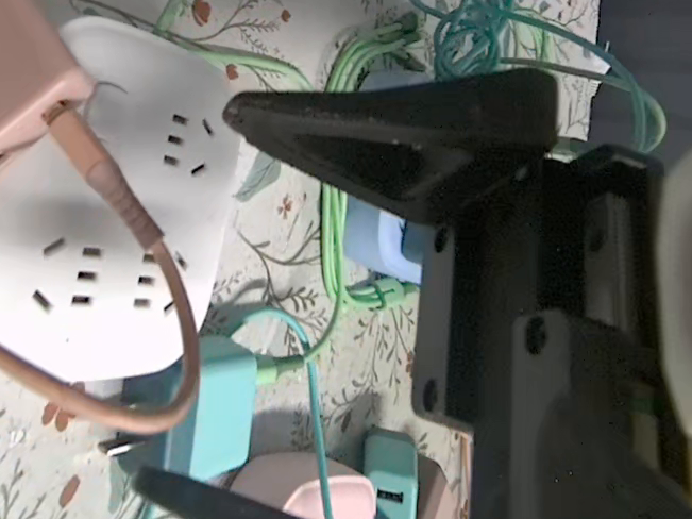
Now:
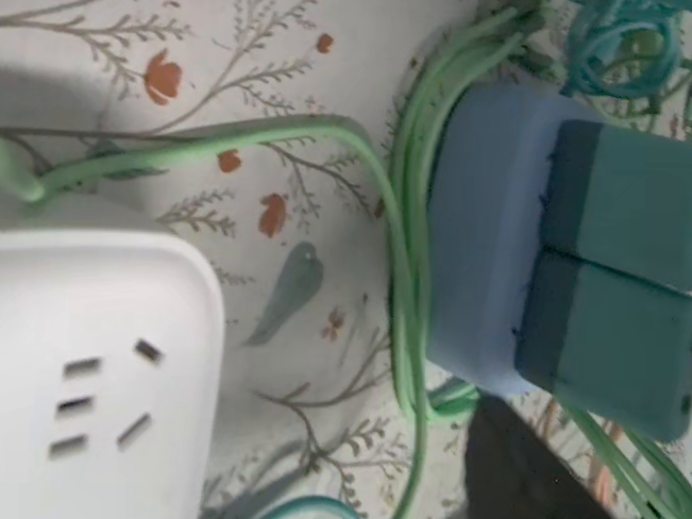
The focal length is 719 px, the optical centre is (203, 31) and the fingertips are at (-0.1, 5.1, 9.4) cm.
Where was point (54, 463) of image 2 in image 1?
[164, 165]
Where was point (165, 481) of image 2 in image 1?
[210, 208]
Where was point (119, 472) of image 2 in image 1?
[191, 190]
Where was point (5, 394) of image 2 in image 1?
[147, 113]
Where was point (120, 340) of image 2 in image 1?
[196, 113]
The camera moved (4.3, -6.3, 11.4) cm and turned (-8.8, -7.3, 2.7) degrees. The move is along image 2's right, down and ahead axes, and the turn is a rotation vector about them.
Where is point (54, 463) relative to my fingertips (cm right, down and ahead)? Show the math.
In image 1: (164, 165)
Lens distortion: small
With the camera's turn undone = (164, 165) rotated by (8.8, 7.3, -2.7) degrees = (259, 53)
Shift in y = 53 − 463 = -410 px
Pixels from centre = 53 − 31 = 22 px
Depth = (focal length × move down − pixels from centre × move ahead) / shift = (719 × (-6.3) − 22 × 11.4) / (-410) = (-4529.7 − 250.8) / (-410) = -4780.5 / (-410) = 11.7 cm
Right of the camera ≈ -2.4 cm
Down from the camera ≈ 6.6 cm
Offset = (right, down, depth) − fingertips = (-2.4, 6.6, 11.7) − (-0.1, 5.1, 9.4) = (-2.3, 1.5, 2.3) cm
Would closing now pinch that exact spot? no
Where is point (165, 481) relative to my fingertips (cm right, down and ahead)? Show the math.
In image 1: (210, 208)
Lens distortion: small
With the camera's turn undone = (210, 208) rotated by (8.8, 7.3, -2.7) degrees = (307, 93)
Shift in y = 93 − 481 = -388 px
Pixels from centre = 93 − 31 = 62 px
Depth = (focal length × move down − pixels from centre × move ahead) / shift = (719 × (-6.3) − 62 × 11.4) / (-388) = (-4529.7 − 706.8) / (-388) = -5236.5 / (-388) = 13.5 cm
Right of the camera ≈ -0.7 cm
Down from the camera ≈ 7.9 cm
Offset = (right, down, depth) − fingertips = (-0.7, 7.9, 13.5) − (-0.1, 5.1, 9.4) = (-0.6, 2.8, 4.1) cm
Would closing now pinch that exact spot? no
